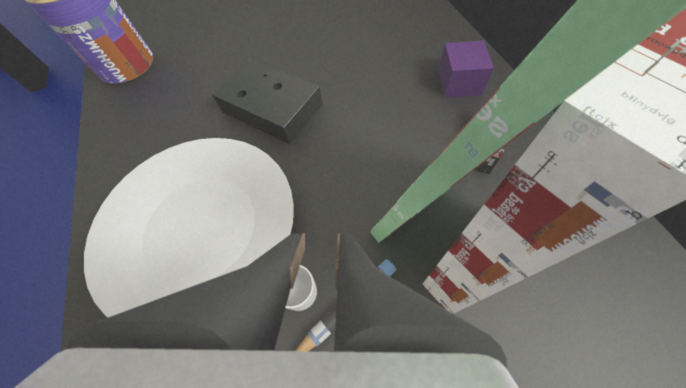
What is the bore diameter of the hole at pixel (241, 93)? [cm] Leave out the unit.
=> 1.1
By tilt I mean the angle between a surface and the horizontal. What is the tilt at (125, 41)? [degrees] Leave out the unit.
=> 90
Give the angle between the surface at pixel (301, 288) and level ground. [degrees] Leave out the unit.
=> 0
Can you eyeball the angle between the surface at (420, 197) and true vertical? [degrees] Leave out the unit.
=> 0
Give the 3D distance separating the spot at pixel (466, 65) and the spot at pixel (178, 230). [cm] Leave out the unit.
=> 33.4
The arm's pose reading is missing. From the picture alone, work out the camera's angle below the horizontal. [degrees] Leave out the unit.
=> 62
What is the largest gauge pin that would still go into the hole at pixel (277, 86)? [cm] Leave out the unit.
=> 1.1
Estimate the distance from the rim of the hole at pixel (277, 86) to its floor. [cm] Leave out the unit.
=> 0.6
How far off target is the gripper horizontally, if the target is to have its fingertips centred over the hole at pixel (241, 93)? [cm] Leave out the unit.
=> 23.6
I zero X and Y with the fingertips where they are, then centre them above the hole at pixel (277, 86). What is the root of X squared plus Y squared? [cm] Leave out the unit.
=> 22.9
